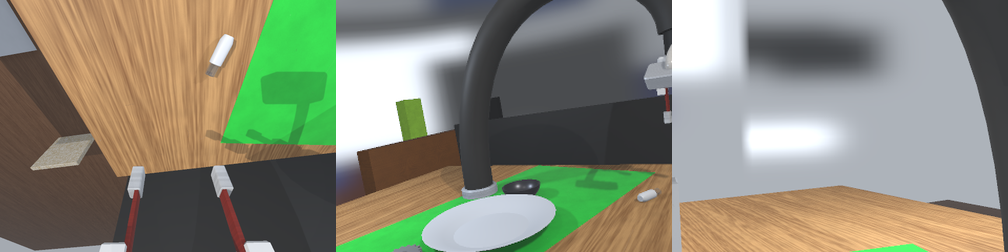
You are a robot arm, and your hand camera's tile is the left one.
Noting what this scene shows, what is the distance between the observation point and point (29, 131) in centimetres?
140.3

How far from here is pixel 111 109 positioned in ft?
0.741

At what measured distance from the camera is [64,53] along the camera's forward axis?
0.177 metres

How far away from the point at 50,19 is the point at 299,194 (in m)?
0.549

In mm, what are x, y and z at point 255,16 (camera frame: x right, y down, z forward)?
(103, -128, 160)

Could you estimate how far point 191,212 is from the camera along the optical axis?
0.322 meters

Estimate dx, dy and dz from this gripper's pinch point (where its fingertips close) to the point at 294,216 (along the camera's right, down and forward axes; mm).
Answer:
(257, 150, 163)

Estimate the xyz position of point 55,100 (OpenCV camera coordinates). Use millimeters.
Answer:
(-1000, -226, 1215)

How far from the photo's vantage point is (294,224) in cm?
27.8

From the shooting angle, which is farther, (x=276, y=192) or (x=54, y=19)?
(x=276, y=192)

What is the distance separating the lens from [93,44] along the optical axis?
17.2 centimetres

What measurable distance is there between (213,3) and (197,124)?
165mm

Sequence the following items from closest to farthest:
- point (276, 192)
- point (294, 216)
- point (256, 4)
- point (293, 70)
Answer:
point (256, 4)
point (293, 70)
point (294, 216)
point (276, 192)

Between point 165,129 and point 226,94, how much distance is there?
0.118 meters

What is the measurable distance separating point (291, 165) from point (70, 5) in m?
0.563

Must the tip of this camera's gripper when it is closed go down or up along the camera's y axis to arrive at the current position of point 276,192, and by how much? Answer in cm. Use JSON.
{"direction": "down", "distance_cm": 12.0}

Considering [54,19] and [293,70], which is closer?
[54,19]

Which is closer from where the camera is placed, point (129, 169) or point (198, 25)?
point (198, 25)

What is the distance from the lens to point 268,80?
204 millimetres

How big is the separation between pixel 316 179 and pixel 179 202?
348 millimetres

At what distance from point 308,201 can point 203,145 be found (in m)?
0.276

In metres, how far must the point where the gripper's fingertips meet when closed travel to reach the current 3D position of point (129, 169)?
0.224

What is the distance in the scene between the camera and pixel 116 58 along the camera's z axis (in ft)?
0.594

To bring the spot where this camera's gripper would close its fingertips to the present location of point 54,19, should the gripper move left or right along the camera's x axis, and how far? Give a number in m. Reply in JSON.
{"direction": "left", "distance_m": 0.139}

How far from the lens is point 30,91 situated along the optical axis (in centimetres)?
116.2

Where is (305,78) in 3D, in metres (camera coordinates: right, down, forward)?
(0.205, -0.071, 0.204)

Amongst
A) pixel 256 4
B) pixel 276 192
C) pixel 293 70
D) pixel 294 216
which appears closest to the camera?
pixel 256 4
